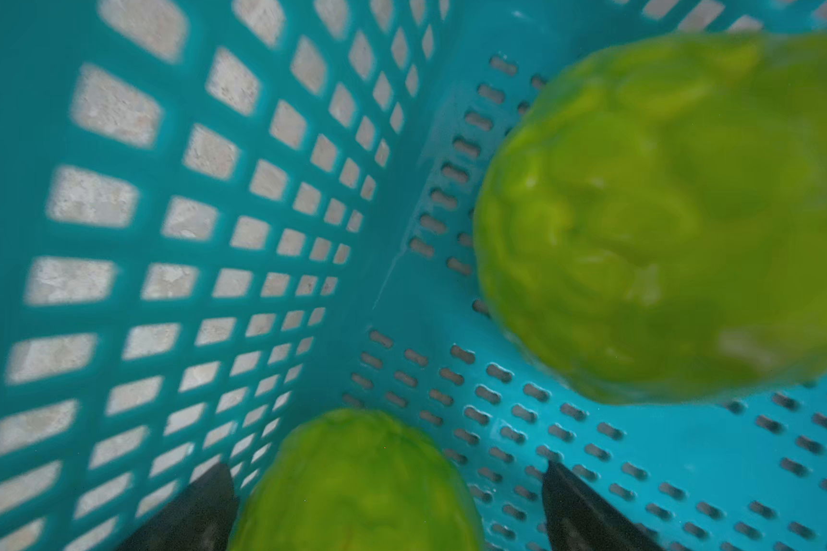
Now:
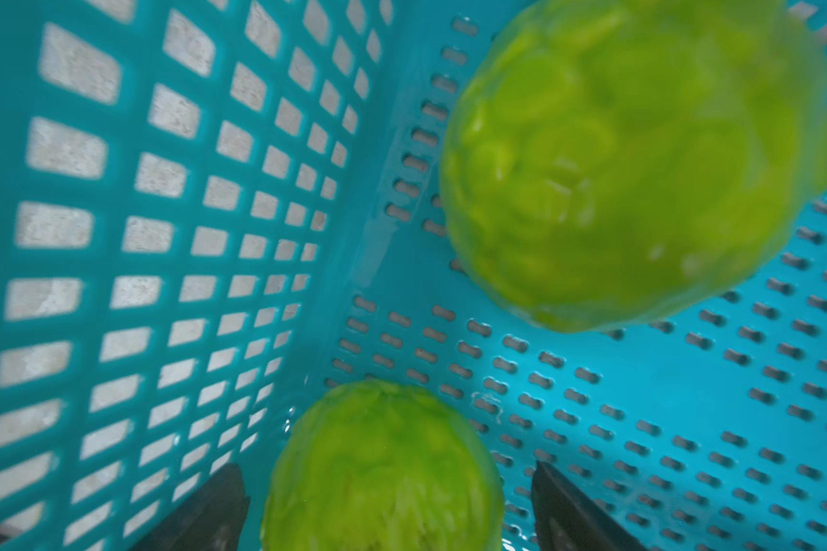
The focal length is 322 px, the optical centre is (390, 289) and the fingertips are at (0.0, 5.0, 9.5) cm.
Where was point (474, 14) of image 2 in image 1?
[514, 54]
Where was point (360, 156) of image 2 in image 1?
[388, 189]
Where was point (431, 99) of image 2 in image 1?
[464, 134]
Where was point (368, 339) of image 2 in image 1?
[382, 375]
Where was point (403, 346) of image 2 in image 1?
[417, 385]
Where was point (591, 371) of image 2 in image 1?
[614, 427]
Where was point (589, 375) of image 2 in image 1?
[612, 431]
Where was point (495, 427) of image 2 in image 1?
[509, 476]
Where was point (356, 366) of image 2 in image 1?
[367, 402]
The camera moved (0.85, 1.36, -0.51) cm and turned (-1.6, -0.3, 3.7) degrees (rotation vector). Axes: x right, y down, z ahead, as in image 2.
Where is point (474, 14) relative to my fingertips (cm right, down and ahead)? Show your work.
Match in image 1: (514, 54)
Lens distortion: small, but non-square pixels can throw off triangulation
Depth by eye ≈ 10.8 cm
Right of the camera ≈ 2.8 cm
Down from the camera ≈ -8.7 cm
From the fingertips = (right, down, depth) - fingertips = (2.8, -8.7, 10.8) - (0.0, 5.0, 9.5) = (2.8, -13.7, 1.3) cm
Between the fingers? no
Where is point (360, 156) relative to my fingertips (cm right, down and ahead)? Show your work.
Match in image 1: (388, 189)
Lens distortion: small
Corrected for the turn = (388, 189) rotated by (1.6, 0.3, -3.7) degrees = (383, 179)
Disparity in x = 383 - 360 = 23 px
Pixels from centre = 383 - 390 = -7 px
Depth = (focal length * move right - pixels from centre * move ahead) / disparity = (322 * 0.85 - (-7) * (-0.51)) / 23 = (273.7 - 3.57) / 23 = 270.13 / 23 = 11.7 cm
Right of the camera ≈ -1.1 cm
Down from the camera ≈ -4.5 cm
From the fingertips = (right, down, depth) - fingertips = (-1.1, -4.5, 11.7) - (0.0, 5.0, 9.5) = (-1.1, -9.5, 2.2) cm
Between the fingers? no
